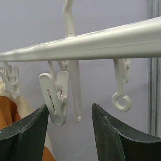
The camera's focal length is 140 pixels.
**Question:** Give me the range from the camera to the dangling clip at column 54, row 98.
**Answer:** The dangling clip at column 54, row 98 sits 12.4 cm from the camera.

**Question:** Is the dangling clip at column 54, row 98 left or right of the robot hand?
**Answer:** Aligning the TCP with the dangling clip at column 54, row 98 requires a shift to the left.

